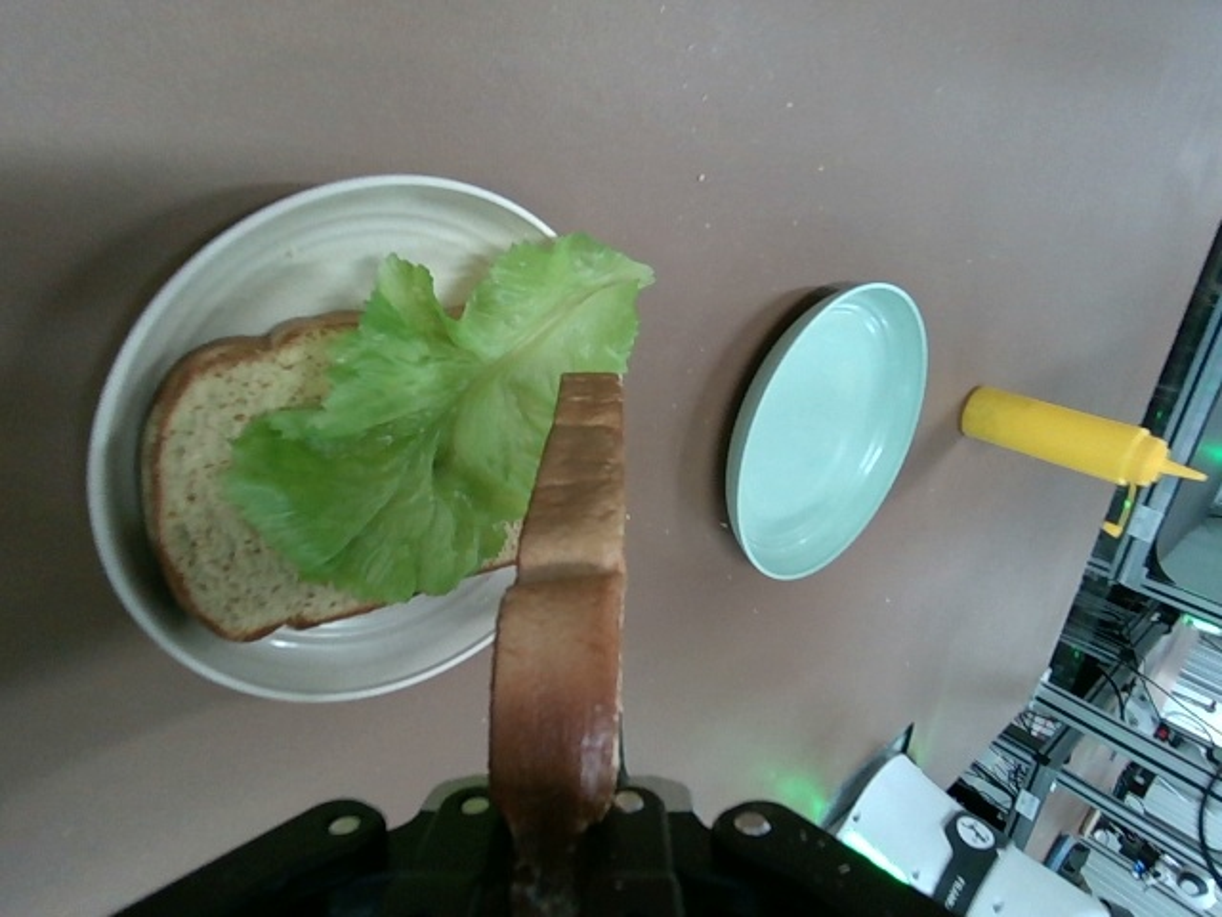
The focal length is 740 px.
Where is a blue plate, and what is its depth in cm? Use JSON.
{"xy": [825, 425], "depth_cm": 51.3}
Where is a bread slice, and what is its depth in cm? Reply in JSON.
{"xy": [554, 744], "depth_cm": 10.9}
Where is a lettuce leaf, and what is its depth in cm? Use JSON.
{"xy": [388, 488], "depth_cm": 26.0}
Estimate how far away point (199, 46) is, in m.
0.209
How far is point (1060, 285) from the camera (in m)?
0.742
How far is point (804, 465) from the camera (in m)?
0.512
